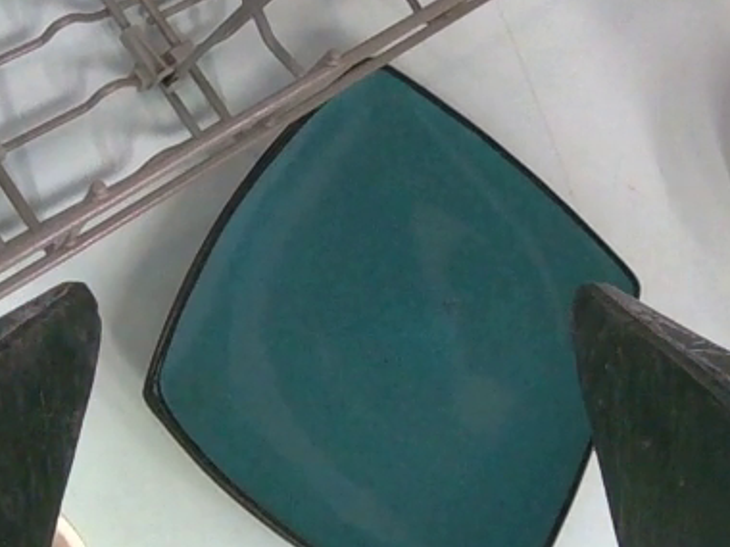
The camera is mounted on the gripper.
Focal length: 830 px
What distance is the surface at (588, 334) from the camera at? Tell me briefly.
It's about 14.3 cm away.
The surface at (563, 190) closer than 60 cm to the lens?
yes
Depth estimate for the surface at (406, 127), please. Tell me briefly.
34.5 cm or so.
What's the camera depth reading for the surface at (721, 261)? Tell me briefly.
It's roughly 45.0 cm from the lens.
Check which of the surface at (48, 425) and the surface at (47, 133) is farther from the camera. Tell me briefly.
The surface at (47, 133) is deeper.
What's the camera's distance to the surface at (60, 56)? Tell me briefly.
Roughly 30.2 cm.
